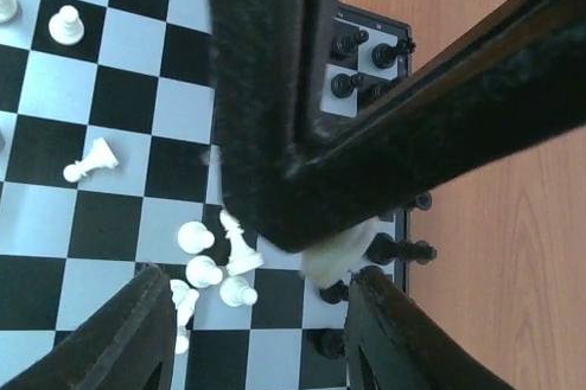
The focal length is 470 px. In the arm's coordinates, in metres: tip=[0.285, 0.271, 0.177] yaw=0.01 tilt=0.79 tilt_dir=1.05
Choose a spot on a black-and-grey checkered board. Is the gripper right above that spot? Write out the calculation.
Black-and-grey checkered board: pixel (53, 247)
Going straight down, the gripper lands at: (124, 251)
Gap right in the picture ≈ -0.031 m
Gap up in the picture ≈ 0.002 m
Picture right, in the arm's axes = (cos(yaw), sin(yaw)) = (cos(0.01), sin(0.01)) = (1.000, 0.010)
Picture up, in the arm's axes = (-sin(yaw), cos(yaw)) = (-0.010, 1.000)
Move = gap right × picture right + gap up × picture up = -0.031 × (1.000, 0.010) + 0.002 × (-0.010, 1.000) = (-0.031, 0.002) m
Target = tip + move = (0.285, 0.271) + (-0.031, 0.002) = (0.254, 0.273) m
Length of the move = √((-0.031)² + 0.002²) = 0.031 m
Lined up (within 0.02 m)? 0.031 ≥ 0.02, so no
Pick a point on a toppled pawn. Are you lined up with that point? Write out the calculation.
Toppled pawn: pixel (101, 158)
Going straight down, the gripper lands at: (124, 251)
Gap right in the picture ≈ -0.016 m
Gap up in the picture ≈ 0.043 m
Picture right, in the arm's axes = (cos(yaw), sin(yaw)) = (cos(0.01), sin(0.01)) = (1.000, 0.010)
Picture up, in the arm's axes = (-sin(yaw), cos(yaw)) = (-0.010, 1.000)
Move = gap right × picture right + gap up × picture up = -0.016 × (1.000, 0.010) + 0.043 × (-0.010, 1.000) = (-0.016, 0.043) m
Target = tip + move = (0.285, 0.271) + (-0.016, 0.043) = (0.269, 0.314) m
Length of the move = √((-0.016)² + 0.043²) = 0.046 m
Lined up (within 0.02 m)? 0.046 ≥ 0.02, so no
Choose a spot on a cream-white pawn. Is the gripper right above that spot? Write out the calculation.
Cream-white pawn: pixel (237, 293)
Going straight down, the gripper lands at: (124, 251)
Gap right in the picture ≈ 0.054 m
Gap up in the picture ≈ -0.020 m
Picture right, in the arm's axes = (cos(yaw), sin(yaw)) = (cos(0.01), sin(0.01)) = (1.000, 0.010)
Picture up, in the arm's axes = (-sin(yaw), cos(yaw)) = (-0.010, 1.000)
Move = gap right × picture right + gap up × picture up = 0.054 × (1.000, 0.010) + (-0.020) × (-0.010, 1.000) = (0.054, -0.019) m
Target = tip + move = (0.285, 0.271) + (0.054, -0.019) = (0.339, 0.252) m
Length of the move = √(0.054² + (-0.019)²) = 0.057 m
Lined up (within 0.02 m)? 0.057 ≥ 0.02, so no
